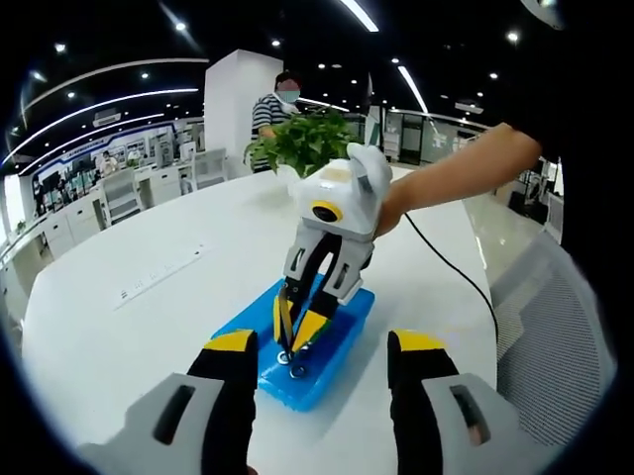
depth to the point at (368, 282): 350mm
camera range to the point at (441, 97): 3804mm
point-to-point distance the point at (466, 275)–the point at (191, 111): 6109mm
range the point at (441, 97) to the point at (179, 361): 6174mm
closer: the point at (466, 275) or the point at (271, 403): the point at (271, 403)
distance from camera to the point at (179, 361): 186mm
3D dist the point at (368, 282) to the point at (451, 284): 167mm
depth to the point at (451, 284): 335mm
